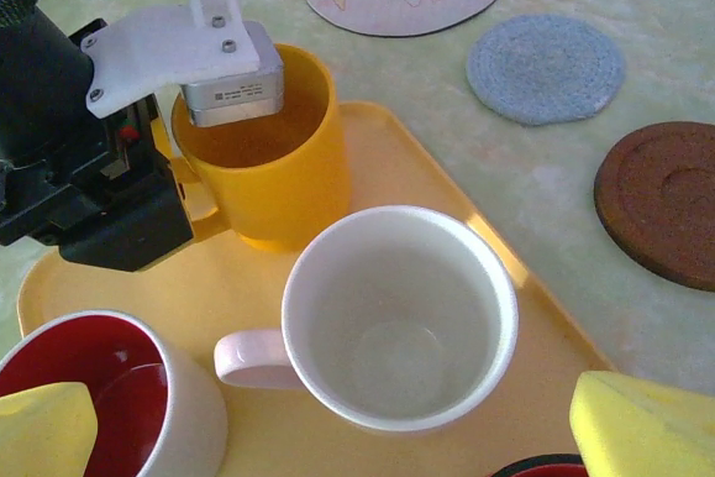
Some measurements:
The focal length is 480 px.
1. Not the length, the width: how wide is the white cup at (398, 334)?
79mm
2. In the real world, how wide is the blue-grey coaster at (543, 69)?
107mm
3. the blue-grey coaster at (543, 69) or the yellow tray nearer to camera
The yellow tray
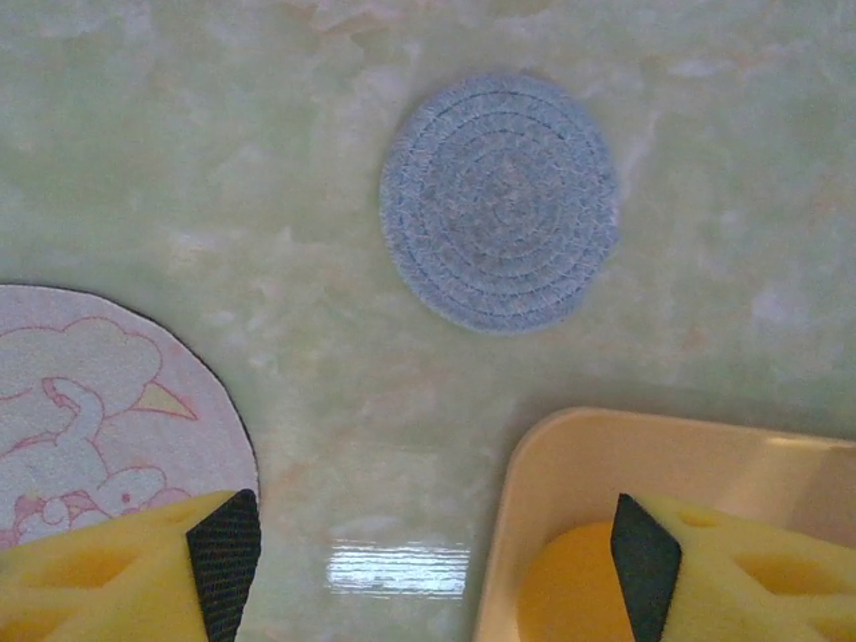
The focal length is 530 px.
4. Not the length, the width: how wide is the grey-blue coaster at (500, 183)?
104mm
5. the pinkish-white coaster at (121, 424) or the tray nearer to camera
The pinkish-white coaster
